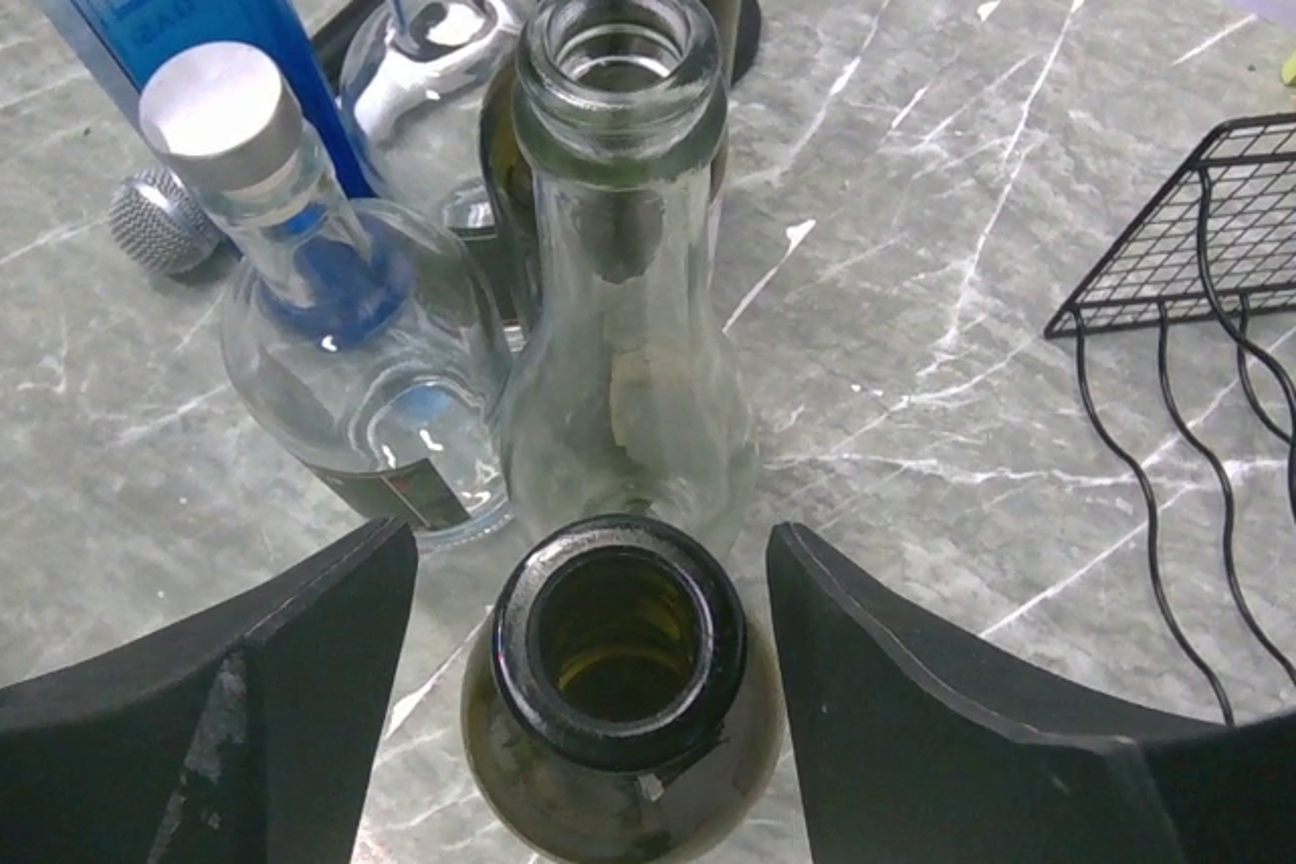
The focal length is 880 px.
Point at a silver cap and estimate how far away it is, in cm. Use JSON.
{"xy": [219, 105], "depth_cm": 19.3}
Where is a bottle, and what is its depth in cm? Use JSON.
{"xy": [366, 362], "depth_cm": 26.8}
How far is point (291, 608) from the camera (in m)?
0.10
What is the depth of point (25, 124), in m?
0.50
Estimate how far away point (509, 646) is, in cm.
10.0
